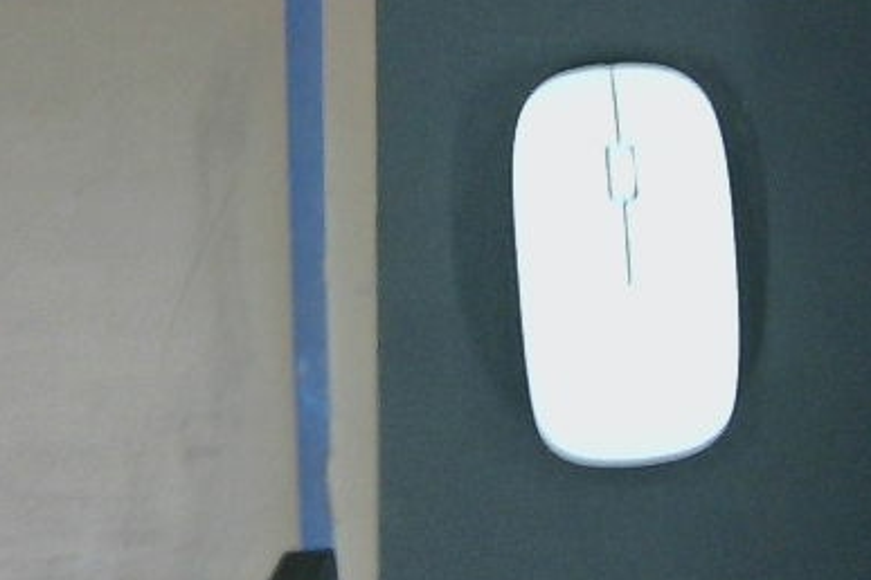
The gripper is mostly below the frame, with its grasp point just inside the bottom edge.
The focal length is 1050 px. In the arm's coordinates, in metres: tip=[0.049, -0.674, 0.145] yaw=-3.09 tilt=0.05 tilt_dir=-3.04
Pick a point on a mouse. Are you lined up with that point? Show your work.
Mouse: at (626, 268)
Going straight down, the gripper lands at: (599, 359)
Offset right in the picture ≈ 0.007 m
Offset up in the picture ≈ 0.025 m
Picture right, in the arm's axes = (cos(yaw), sin(yaw)) = (cos(-3.09), sin(-3.09)) = (-0.999, -0.052)
Picture up, in the arm's axes = (-sin(yaw), cos(yaw)) = (0.052, -0.999)
Move = offset right × picture right + offset up × picture up = 0.007 × (-0.999, -0.052) + 0.025 × (0.052, -0.999) = (-0.006, -0.025) m
Target = tip + move = (0.049, -0.674) + (-0.006, -0.025) = (0.043, -0.699) m
Distance to move = √((-0.006)² + (-0.025)²) = 0.026 m
Lined up (within 0.02 m)? 0.026 ≥ 0.02, so no
